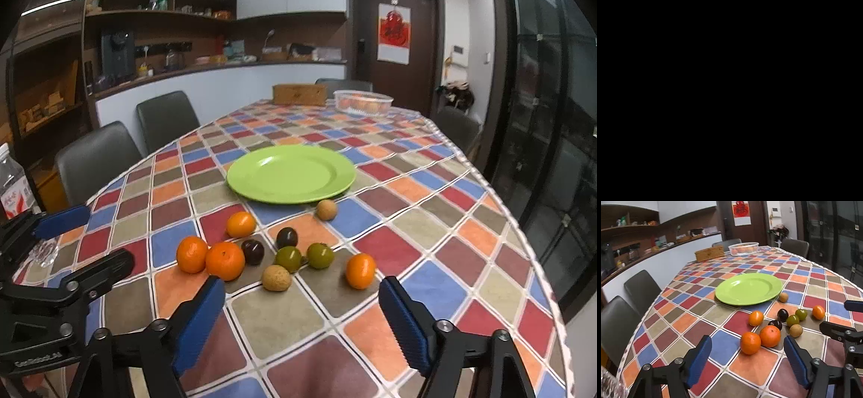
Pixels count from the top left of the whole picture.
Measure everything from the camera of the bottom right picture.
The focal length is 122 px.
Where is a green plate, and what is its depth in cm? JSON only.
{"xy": [749, 291], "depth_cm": 38.3}
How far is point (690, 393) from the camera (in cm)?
14.4
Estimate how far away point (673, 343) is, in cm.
23.9
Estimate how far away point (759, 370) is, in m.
0.176
